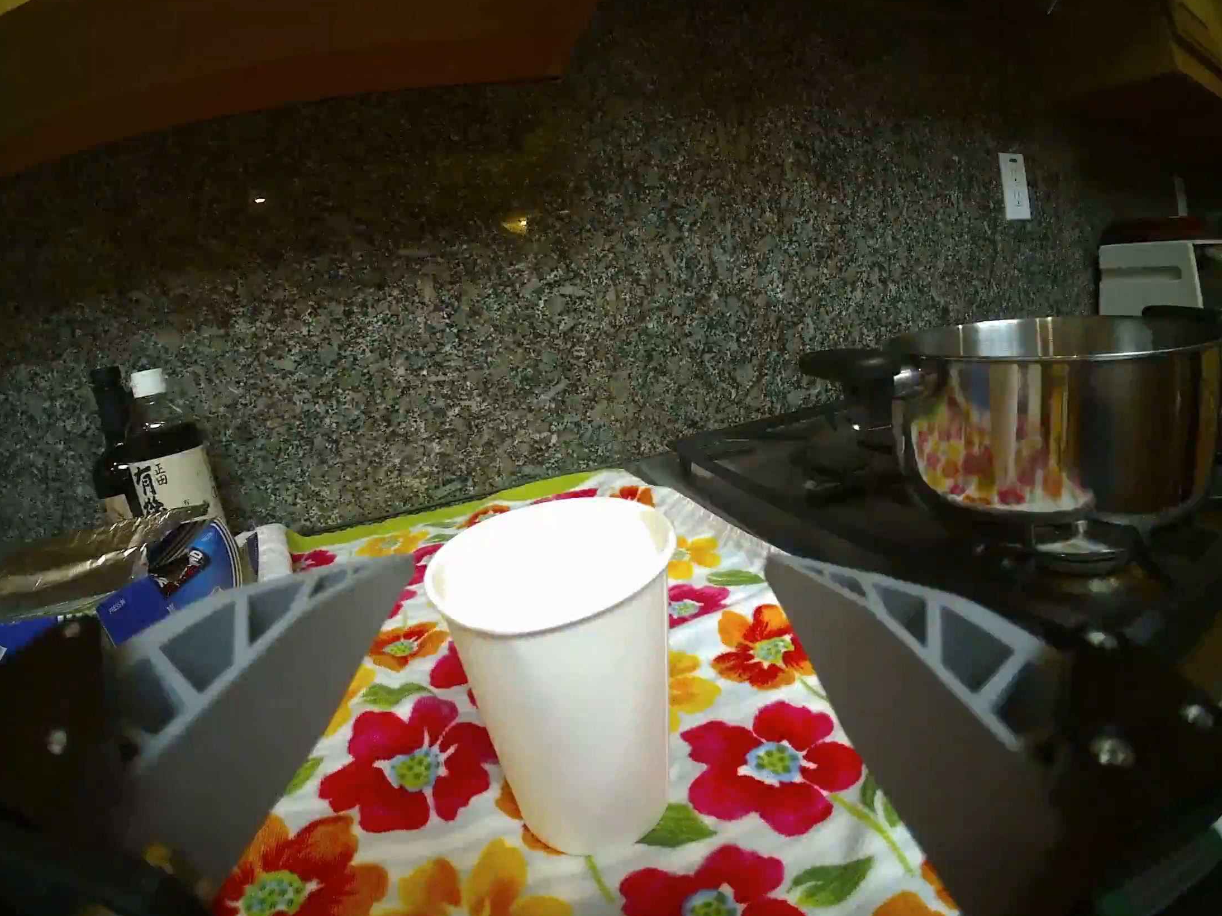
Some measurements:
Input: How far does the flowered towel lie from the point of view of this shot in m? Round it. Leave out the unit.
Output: 0.20
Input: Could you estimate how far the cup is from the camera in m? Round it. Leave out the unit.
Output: 0.15
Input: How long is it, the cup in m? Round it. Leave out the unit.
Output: 0.12
